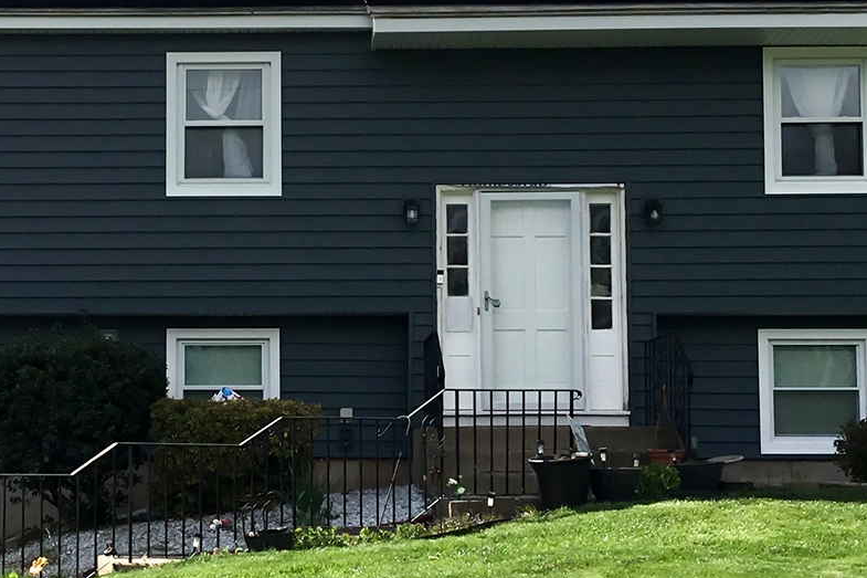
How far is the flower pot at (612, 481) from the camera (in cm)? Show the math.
Opposite edges: (591, 483), (639, 483)
True span ≈ 34.9 cm
Span in pixels = 639 - 591 = 48 px
Focal length ≈ 1590 px
Distance = focal length × true span / span in pixels = 1590 × 34.9 / 48 = 1156.1 cm
